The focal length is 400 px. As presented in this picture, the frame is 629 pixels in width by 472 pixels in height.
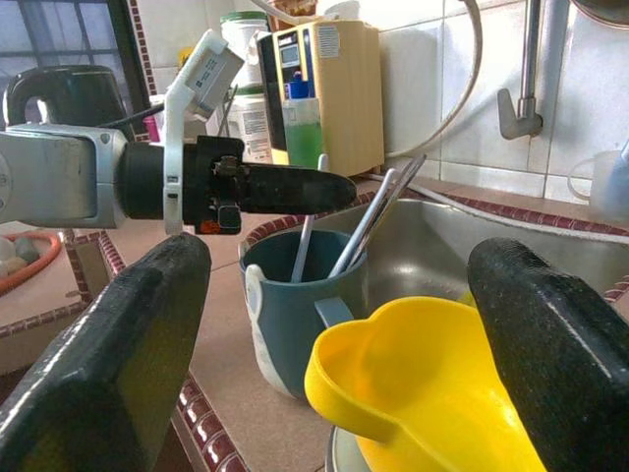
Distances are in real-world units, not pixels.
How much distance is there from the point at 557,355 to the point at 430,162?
72.5cm

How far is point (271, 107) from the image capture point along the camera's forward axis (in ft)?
2.789

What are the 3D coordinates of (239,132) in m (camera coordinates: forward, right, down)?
(0.969, -0.187, -0.245)

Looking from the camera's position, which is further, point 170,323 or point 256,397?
point 256,397

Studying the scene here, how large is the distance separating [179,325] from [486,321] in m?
0.067

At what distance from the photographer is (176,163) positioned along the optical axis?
21.8 centimetres

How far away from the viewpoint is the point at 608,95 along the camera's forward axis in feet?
1.628

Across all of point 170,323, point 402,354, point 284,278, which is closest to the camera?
point 170,323

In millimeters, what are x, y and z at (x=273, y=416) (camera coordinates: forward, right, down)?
(256, -27, 120)

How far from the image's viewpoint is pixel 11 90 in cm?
61.5

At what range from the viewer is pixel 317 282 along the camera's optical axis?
0.738 feet

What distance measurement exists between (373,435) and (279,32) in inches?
28.65

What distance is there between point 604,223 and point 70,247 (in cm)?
75.6

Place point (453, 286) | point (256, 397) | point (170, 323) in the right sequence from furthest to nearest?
point (453, 286) → point (256, 397) → point (170, 323)

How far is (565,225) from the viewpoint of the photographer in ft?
1.641

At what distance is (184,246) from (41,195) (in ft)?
0.546

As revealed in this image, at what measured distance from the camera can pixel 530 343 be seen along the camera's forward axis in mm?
73

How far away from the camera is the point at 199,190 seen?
22.6 centimetres

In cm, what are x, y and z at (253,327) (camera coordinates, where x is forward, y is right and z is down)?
(25.0, -3.9, 6.1)

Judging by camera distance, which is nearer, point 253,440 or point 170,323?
point 170,323

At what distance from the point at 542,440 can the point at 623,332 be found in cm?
2.5

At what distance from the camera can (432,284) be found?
0.678m

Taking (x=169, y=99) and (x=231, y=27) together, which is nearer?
(x=169, y=99)
